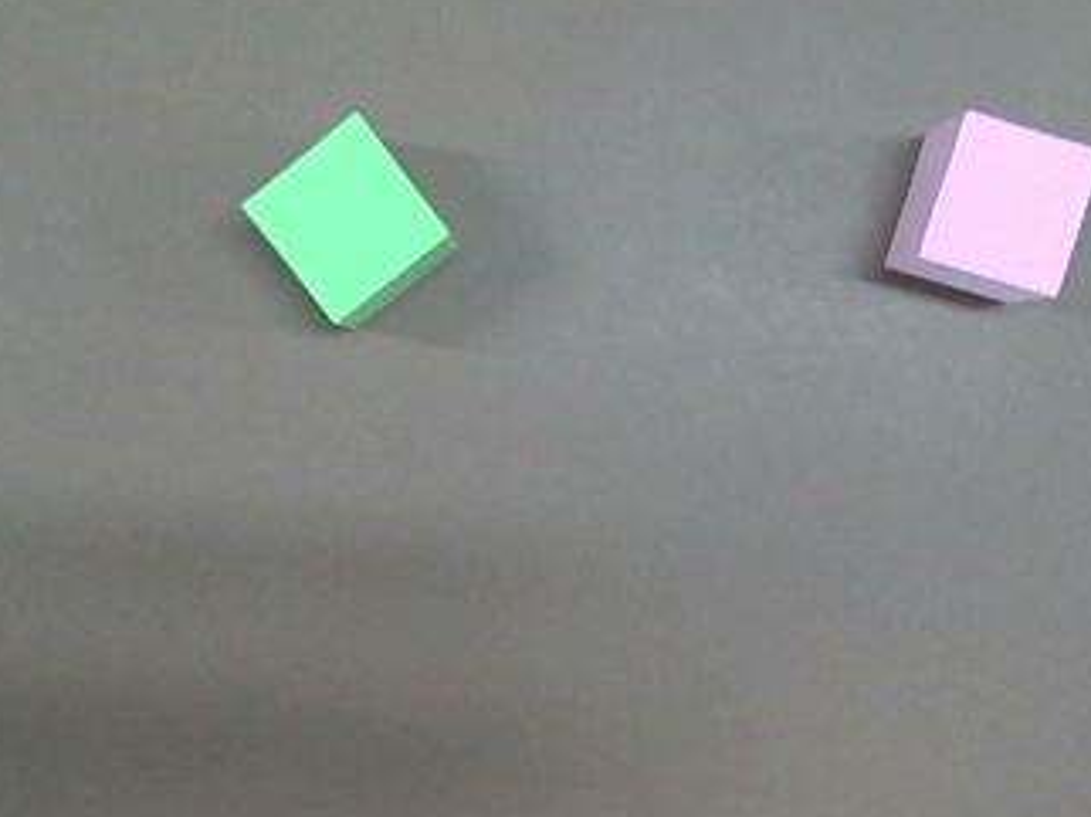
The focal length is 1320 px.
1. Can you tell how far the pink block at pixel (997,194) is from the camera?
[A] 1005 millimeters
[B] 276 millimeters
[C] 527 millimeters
C
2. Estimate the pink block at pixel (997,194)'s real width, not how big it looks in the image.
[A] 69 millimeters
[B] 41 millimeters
A
